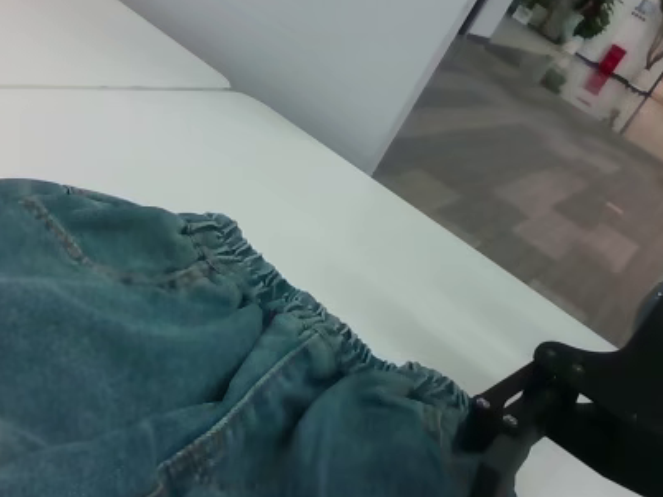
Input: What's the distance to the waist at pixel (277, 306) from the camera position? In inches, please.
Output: 20
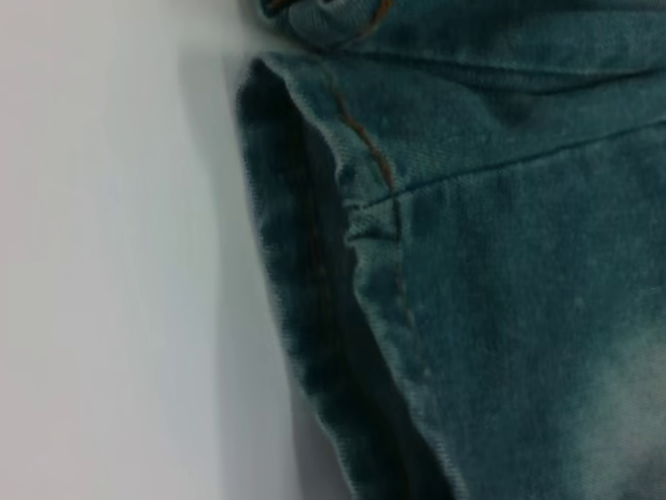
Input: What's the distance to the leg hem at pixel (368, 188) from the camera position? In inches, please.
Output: 8
